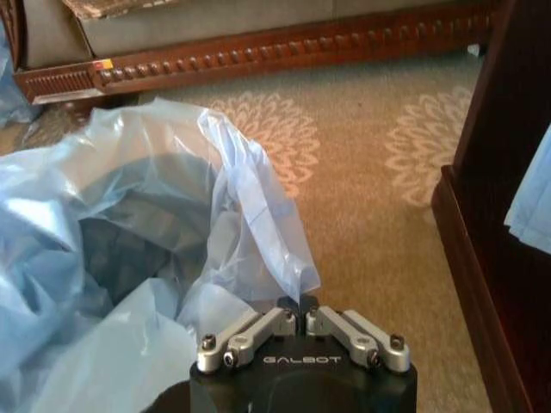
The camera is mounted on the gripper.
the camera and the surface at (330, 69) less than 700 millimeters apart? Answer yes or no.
no
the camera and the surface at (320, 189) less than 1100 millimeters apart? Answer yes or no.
yes
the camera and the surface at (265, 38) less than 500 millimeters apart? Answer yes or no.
no
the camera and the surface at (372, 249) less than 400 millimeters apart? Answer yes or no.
no
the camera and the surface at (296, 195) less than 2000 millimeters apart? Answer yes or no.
yes
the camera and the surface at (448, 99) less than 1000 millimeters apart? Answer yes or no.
yes
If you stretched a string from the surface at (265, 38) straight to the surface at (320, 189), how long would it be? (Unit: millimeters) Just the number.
344
